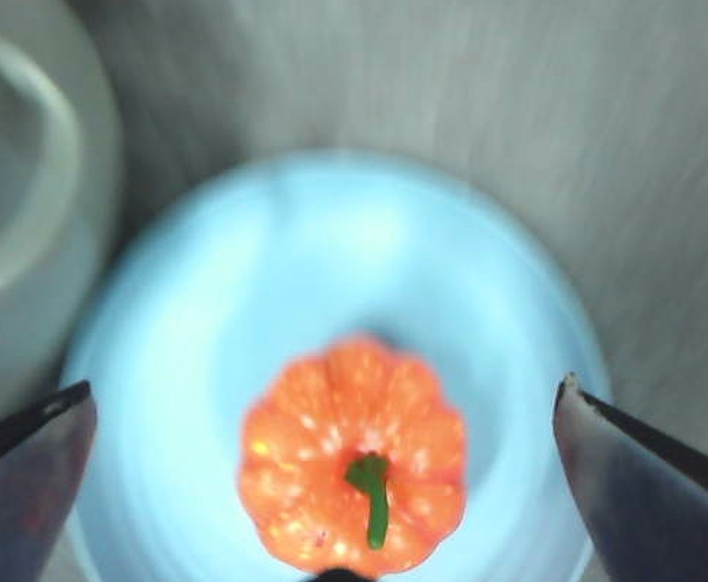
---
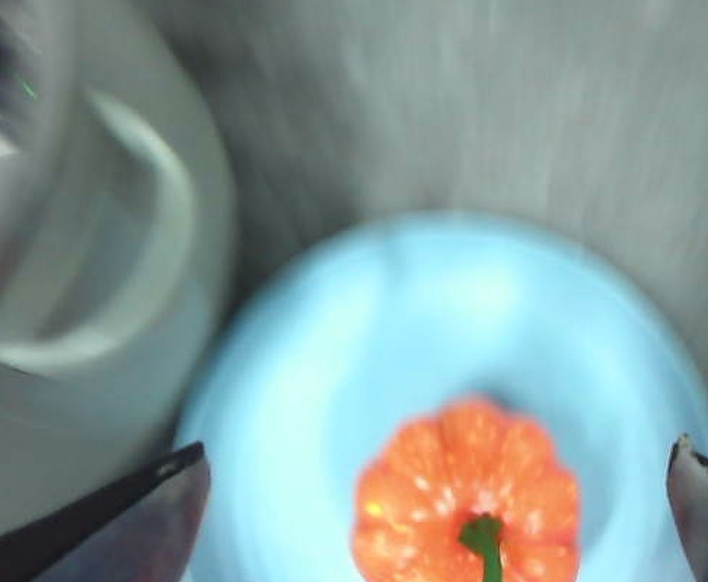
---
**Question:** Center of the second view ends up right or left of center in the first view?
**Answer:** Left.

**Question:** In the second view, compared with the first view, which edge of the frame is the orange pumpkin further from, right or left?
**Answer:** Left.

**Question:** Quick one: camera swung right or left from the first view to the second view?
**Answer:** Left.

